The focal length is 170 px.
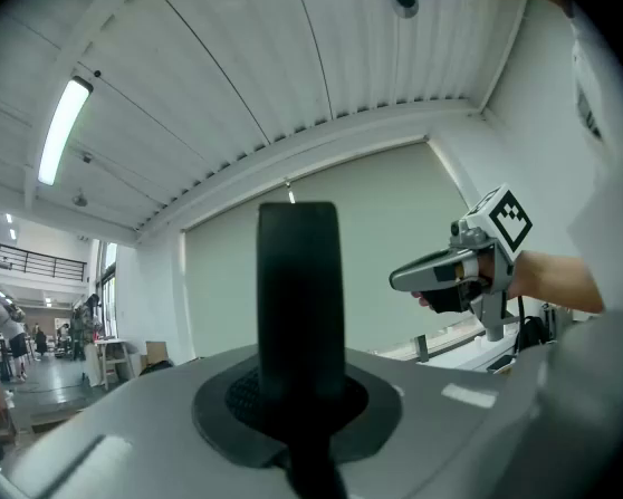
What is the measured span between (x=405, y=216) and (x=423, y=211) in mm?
205

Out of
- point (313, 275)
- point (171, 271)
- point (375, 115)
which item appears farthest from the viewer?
point (171, 271)

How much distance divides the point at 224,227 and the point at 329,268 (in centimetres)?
223.6

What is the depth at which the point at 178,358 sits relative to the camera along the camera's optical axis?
4.985 ft

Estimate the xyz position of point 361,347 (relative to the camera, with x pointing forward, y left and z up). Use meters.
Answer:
(1.365, -0.465, -0.882)

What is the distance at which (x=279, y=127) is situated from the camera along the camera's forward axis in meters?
1.55

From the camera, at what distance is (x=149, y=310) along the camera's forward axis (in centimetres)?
178.3

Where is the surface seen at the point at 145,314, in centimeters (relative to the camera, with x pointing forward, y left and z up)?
(179.0, 256.0, -98.3)

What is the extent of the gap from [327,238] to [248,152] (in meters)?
2.12

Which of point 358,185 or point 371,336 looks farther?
point 358,185

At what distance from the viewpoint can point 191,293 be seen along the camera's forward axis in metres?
1.90

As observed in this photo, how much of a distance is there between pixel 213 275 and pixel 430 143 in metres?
3.13

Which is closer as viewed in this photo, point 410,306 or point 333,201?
point 410,306

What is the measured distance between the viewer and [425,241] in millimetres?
1474

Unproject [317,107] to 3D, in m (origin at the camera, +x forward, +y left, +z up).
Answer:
(1.434, -0.088, 1.429)

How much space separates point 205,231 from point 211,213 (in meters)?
0.26

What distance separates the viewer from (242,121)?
1.33 m

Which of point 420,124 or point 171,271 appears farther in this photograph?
point 171,271

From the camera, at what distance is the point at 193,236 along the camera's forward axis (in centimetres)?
209.5

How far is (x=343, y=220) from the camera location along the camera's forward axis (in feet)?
5.52

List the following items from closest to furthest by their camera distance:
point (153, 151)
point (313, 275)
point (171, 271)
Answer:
point (313, 275)
point (153, 151)
point (171, 271)

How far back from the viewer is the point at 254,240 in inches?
72.54

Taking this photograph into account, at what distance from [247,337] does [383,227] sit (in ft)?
5.98
